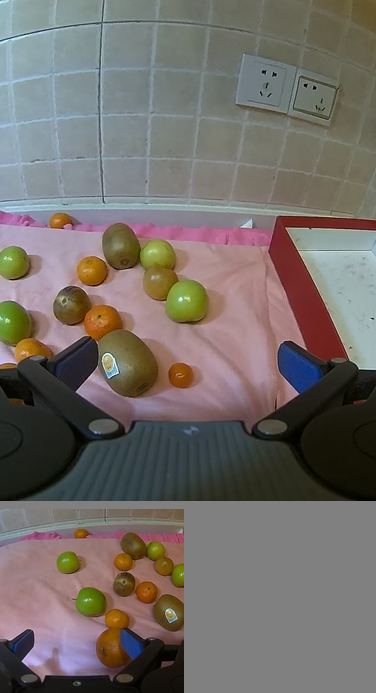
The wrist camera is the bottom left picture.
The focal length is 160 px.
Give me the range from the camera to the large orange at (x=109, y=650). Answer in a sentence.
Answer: The depth is 208 millimeters.
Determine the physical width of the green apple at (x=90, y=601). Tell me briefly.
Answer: Approximately 52 millimeters.
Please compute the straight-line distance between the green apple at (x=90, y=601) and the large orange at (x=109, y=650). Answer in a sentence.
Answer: It comes to 88 millimeters.
